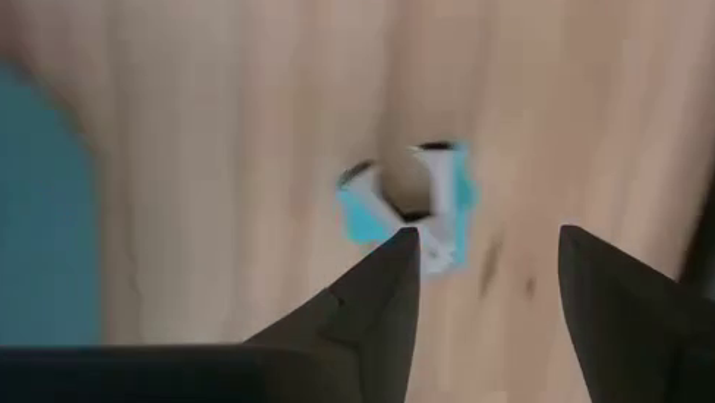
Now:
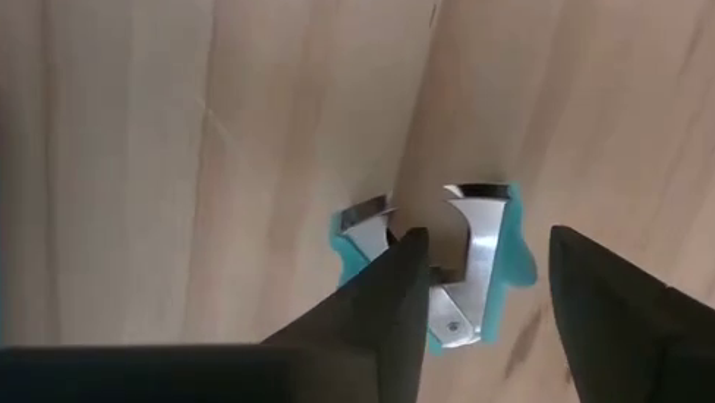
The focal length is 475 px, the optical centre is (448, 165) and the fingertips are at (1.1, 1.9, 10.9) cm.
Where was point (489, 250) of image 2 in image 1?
[449, 189]
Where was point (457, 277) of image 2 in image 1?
[430, 213]
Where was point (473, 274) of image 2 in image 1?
[441, 209]
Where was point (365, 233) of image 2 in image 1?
[359, 184]
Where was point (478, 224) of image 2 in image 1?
[437, 171]
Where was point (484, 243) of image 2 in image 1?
[444, 184]
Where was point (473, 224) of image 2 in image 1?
[434, 171]
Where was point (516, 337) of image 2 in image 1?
[483, 263]
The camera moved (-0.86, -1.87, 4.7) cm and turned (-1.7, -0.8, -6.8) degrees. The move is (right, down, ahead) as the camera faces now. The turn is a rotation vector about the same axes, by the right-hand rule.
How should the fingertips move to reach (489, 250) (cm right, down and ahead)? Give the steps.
Same point in image 1: (449, 189)
Lens distortion: small
With the camera's turn undone = (449, 189) rotated by (1.7, 0.8, 6.8) degrees = (454, 175)
Parallax in y = 175 − 250 = -75 px
Pixels from centre = 175 − 165 = 10 px
Depth = (focal length × move down − pixels from centre × move ahead) / parallax = (475 × (-1.87) − 10 × 4.7) / (-75) = (-888.25 − 47) / (-75) = -935.25 / (-75) = 12.5 cm
Right of the camera = (x − centre x) × depth / focal length = (489 − 448) × 12.5 / 475 = 1.1 cm
Down from the camera = (y − centre y) × depth / focal length = (250 − 165) × 12.5 / 475 = 2.2 cm
From the fingertips = (right, down, depth) − fingertips = (1.1, 2.2, 12.5) − (1.1, 1.9, 10.9) = (0.0, 0.3, 1.6) cm
Would closing now pinch that exact spot? maybe
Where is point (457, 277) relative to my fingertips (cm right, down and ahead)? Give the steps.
Same point in image 1: (430, 213)
Lens distortion: small
With the camera's turn undone = (430, 213) rotated by (1.7, 0.8, 6.8) degrees = (432, 197)
Parallax in y = 197 − 277 = -80 px
Pixels from centre = 197 − 165 = 32 px
Depth = (focal length × move down − pixels from centre × move ahead) / parallax = (475 × (-1.87) − 32 × 4.7) / (-80) = (-888.25 − 150.4) / (-80) = -1038.65 / (-80) = 13.0 cm
Right of the camera = (x − centre x) × depth / focal length = (457 − 448) × 13.0 / 475 = 0.2 cm
Down from the camera = (y − centre y) × depth / focal length = (277 − 165) × 13.0 / 475 = 3.1 cm
From the fingertips = (right, down, depth) − fingertips = (0.2, 3.1, 13.0) − (1.1, 1.9, 10.9) = (-0.9, 1.2, 2.1) cm
Would closing now pinch that exact spot? no
